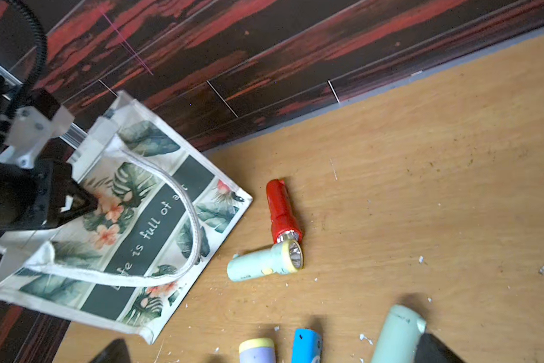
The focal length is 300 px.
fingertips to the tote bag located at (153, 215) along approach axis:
12.9 inches.
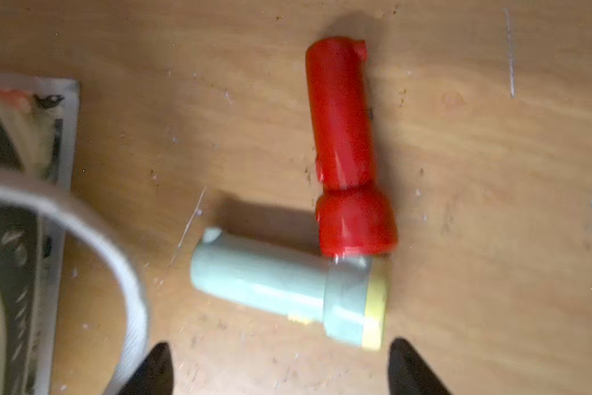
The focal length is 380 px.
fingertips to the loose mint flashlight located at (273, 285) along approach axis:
4.0 inches.
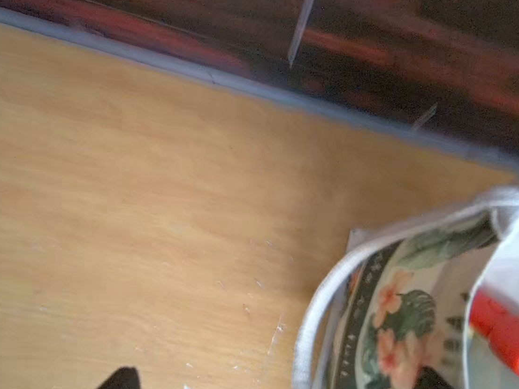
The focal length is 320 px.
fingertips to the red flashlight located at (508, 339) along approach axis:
5.7 inches.
